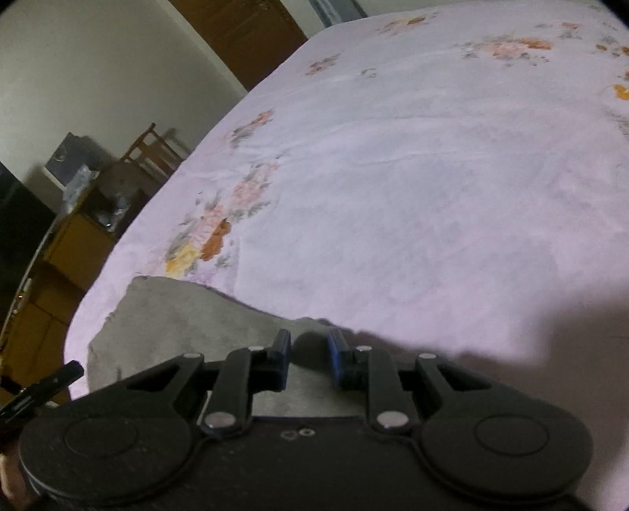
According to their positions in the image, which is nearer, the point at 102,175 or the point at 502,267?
the point at 502,267

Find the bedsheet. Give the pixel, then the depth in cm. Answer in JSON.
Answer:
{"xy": [433, 177], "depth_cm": 22.2}

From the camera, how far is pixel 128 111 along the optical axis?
59.58 inches

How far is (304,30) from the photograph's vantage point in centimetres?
126.7

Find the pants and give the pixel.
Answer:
[177,322]

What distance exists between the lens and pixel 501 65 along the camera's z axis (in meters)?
0.249

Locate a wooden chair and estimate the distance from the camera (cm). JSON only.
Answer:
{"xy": [153, 153], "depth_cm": 166.1}

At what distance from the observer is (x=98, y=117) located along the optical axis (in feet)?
4.529

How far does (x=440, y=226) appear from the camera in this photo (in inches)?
7.65

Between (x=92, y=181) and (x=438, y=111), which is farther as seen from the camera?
(x=92, y=181)

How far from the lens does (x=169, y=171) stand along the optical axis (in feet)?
5.762

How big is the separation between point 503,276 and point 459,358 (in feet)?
0.190

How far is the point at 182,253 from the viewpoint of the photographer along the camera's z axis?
407 mm

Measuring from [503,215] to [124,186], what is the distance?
1932mm

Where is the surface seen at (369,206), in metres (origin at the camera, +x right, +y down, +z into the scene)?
(0.052, -0.055, 0.246)

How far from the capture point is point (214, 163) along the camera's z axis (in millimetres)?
552

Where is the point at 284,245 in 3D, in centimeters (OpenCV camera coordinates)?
(-2.4, -2.3, 28.0)

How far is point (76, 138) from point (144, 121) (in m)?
0.518

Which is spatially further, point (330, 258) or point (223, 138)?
point (223, 138)

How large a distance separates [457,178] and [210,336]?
0.761 ft
